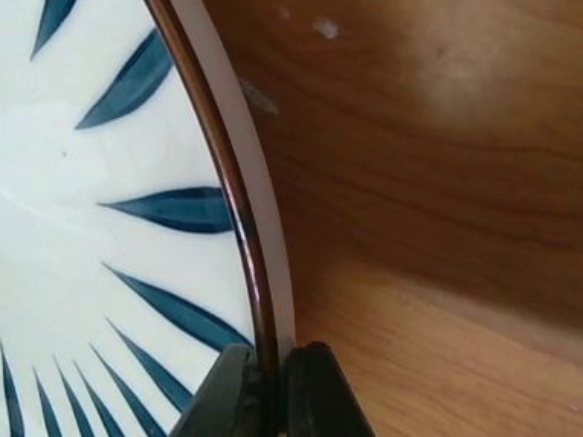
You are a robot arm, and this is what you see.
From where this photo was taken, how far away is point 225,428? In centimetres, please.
7
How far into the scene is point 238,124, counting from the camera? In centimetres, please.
8
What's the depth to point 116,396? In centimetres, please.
15
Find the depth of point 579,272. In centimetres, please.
9
